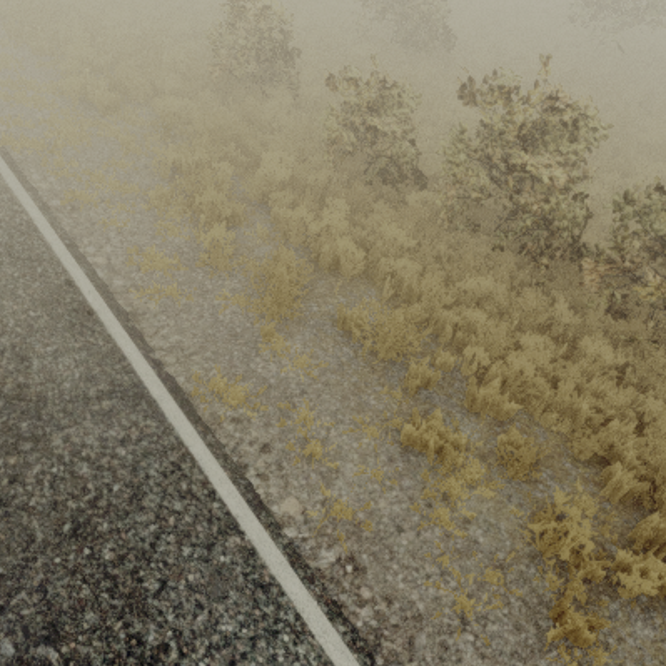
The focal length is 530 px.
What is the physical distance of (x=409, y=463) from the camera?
5702 millimetres

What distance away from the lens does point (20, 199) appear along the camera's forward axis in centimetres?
837

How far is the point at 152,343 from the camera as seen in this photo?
6.57 m

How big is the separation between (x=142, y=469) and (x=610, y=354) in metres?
5.96

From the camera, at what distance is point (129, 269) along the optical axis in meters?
7.68

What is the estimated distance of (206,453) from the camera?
17.4ft

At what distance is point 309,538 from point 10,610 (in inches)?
93.1

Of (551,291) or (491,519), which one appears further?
(551,291)

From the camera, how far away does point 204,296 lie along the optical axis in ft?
24.4

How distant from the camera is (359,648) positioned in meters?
4.10

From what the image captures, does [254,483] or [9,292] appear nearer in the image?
[254,483]

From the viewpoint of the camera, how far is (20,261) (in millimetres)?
7187

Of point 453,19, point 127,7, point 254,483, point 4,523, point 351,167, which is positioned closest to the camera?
point 4,523

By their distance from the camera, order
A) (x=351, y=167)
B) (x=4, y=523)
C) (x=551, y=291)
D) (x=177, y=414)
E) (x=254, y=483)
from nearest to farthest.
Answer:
(x=4, y=523), (x=254, y=483), (x=177, y=414), (x=551, y=291), (x=351, y=167)

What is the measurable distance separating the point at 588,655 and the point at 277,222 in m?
7.35

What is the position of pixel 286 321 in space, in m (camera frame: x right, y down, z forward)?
(-0.61, -0.13, 7.27)

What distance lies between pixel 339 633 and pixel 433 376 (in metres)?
3.21

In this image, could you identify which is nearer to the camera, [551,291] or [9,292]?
[9,292]

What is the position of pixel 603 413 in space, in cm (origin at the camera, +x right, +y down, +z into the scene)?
(356, 107, 678)

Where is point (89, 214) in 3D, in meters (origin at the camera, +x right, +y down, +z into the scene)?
(-3.74, -1.79, 8.61)

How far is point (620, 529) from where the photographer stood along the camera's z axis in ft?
17.7

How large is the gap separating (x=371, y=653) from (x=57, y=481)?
311cm

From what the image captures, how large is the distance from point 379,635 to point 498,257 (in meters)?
6.41
